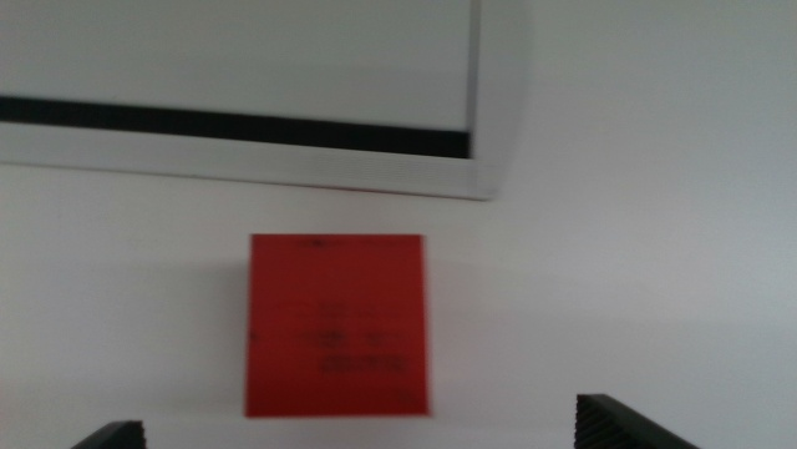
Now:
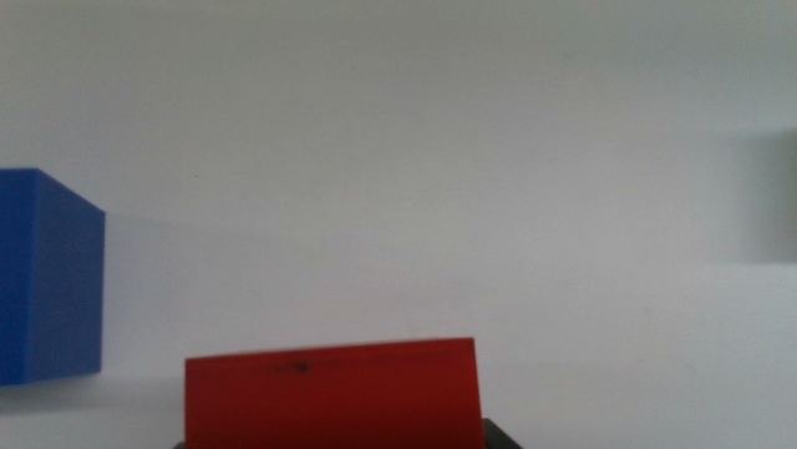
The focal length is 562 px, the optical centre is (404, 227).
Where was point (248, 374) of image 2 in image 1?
on the gripper
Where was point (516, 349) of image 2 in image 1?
out of view
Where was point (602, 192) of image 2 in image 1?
out of view
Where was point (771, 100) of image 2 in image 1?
out of view
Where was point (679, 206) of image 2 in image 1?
out of view
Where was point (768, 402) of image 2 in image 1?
out of view
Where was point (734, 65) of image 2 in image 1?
out of view
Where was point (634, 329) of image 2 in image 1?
out of view
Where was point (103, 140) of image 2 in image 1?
out of view
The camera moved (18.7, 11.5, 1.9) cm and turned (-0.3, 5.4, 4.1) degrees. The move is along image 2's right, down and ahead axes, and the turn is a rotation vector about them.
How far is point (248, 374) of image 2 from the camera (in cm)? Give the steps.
Match in image 1: it moves with the camera, so can't triangulate
Estimated depth ~ 9.3 cm
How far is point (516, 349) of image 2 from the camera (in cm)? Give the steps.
Match in image 1: out of view, so can't triangulate
Estimated depth ~ 17.8 cm
